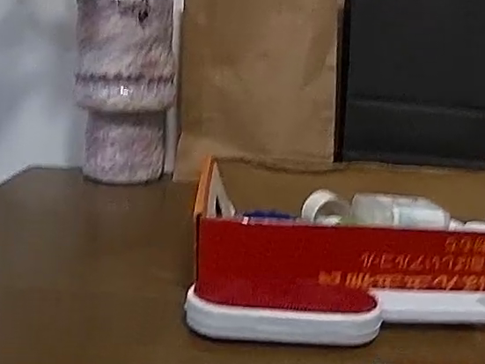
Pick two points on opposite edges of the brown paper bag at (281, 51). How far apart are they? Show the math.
Actual span ≈ 20.8 cm
Opposite edges: (180, 48), (336, 54)
Span in pixels = √((336 - 180)² + (54 - 48)²) = 156 px
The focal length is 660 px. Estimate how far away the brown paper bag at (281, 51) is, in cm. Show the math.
Depth = focal length × actual span / span in pixels = 660 × 20.8 / 156 = 88.0 cm
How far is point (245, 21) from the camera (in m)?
0.828
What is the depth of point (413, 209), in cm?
60.5
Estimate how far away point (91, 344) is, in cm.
42.3
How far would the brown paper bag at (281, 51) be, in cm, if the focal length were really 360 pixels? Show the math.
Depth = focal length × actual span / span in pixels = 360 × 20.8 / 156 = 48.0 cm
